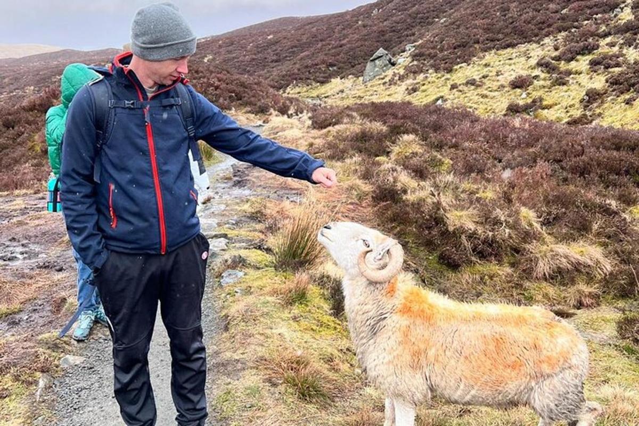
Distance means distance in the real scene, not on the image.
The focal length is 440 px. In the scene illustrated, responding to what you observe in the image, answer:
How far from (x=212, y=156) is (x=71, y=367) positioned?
1035 centimetres

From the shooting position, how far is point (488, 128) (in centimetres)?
1410

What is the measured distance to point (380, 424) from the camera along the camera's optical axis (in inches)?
138

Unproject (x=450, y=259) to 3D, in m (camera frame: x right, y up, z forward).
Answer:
(2.22, -0.78, 7.56)

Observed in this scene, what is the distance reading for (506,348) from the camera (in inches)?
117

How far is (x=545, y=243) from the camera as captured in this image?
7.82 m

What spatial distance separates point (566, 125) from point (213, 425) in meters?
15.0

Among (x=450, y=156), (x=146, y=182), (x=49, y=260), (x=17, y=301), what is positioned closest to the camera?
(x=146, y=182)

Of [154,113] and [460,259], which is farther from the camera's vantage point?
[460,259]

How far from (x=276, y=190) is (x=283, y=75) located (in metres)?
27.7

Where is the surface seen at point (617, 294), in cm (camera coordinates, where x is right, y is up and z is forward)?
(449, -123, 668)

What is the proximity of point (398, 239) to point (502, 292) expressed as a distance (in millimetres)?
1970

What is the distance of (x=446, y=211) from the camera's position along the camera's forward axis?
28.1 feet

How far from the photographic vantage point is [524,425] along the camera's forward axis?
138 inches

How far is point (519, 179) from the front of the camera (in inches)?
392

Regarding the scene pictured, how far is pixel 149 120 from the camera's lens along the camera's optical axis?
99.3 inches

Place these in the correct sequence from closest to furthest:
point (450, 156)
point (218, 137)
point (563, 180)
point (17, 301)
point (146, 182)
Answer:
point (146, 182) → point (218, 137) → point (17, 301) → point (563, 180) → point (450, 156)

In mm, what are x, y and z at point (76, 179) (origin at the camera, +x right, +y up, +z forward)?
(-1332, 186, 2441)

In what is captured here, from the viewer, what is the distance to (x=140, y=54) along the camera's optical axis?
94.3 inches

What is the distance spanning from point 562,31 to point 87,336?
27223 mm

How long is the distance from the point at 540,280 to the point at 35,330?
6993 millimetres

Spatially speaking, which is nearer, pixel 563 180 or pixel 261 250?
pixel 261 250

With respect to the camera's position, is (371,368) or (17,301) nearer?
(371,368)
